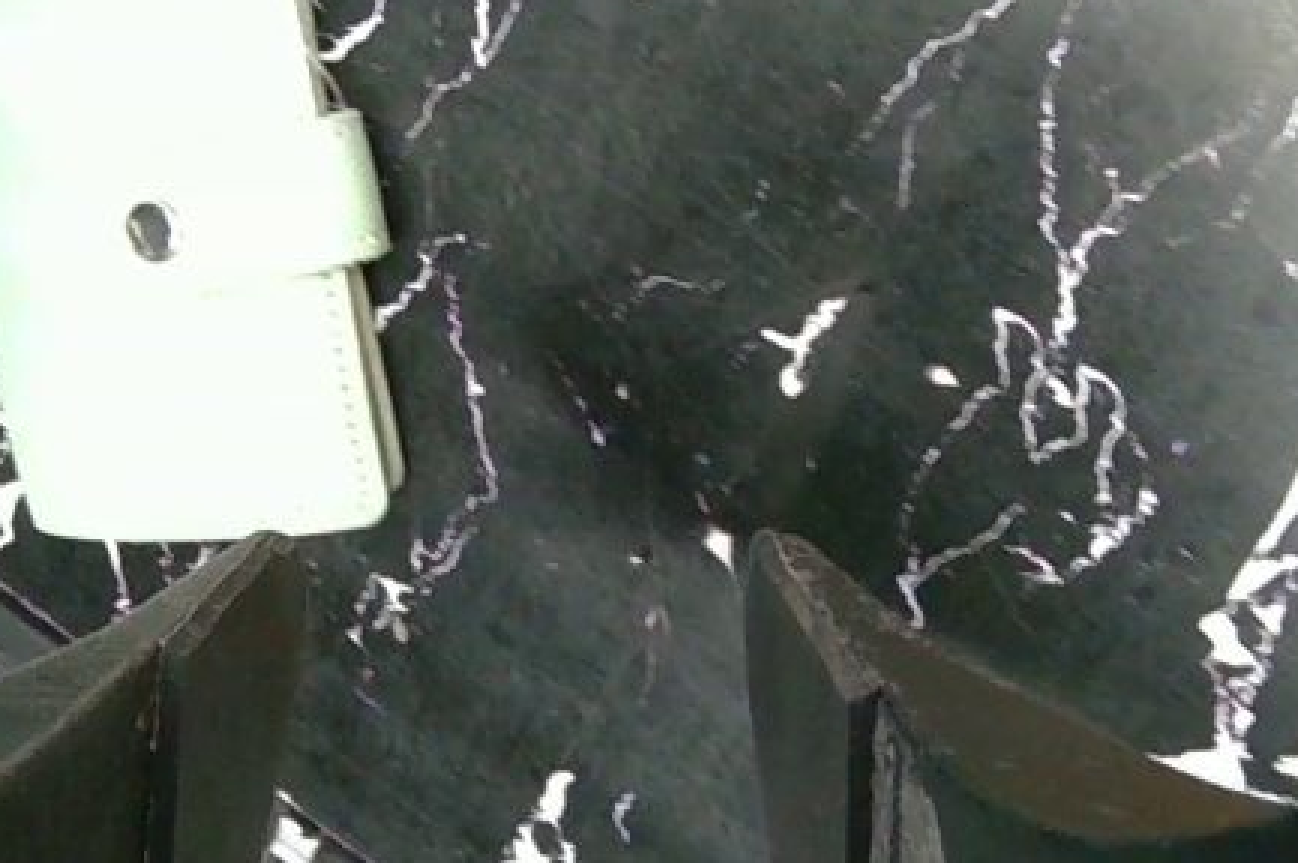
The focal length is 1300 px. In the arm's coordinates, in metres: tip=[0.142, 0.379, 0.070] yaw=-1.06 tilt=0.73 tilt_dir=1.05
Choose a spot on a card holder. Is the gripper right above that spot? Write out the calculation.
Card holder: at (154, 169)
Spot straight below the gripper: (676, 442)
Gap right in the picture ≈ -0.080 m
Gap up in the picture ≈ 0.041 m
Picture right, in the arm's axes = (cos(yaw), sin(yaw)) = (cos(-1.06), sin(-1.06)) = (0.489, -0.872)
Picture up, in the arm's axes = (-sin(yaw), cos(yaw)) = (0.872, 0.489)
Move = gap right * picture right + gap up * picture up = -0.080 * (0.489, -0.872) + 0.041 * (0.872, 0.489) = (-0.003, 0.090) m
Goal = tip + move = (0.142, 0.379) + (-0.003, 0.090) = (0.139, 0.469) m
Distance to move = sqrt((-0.003)^2 + 0.090^2) = 0.090 m
Lined up (within 0.02 m)? 0.090 >= 0.02, so no
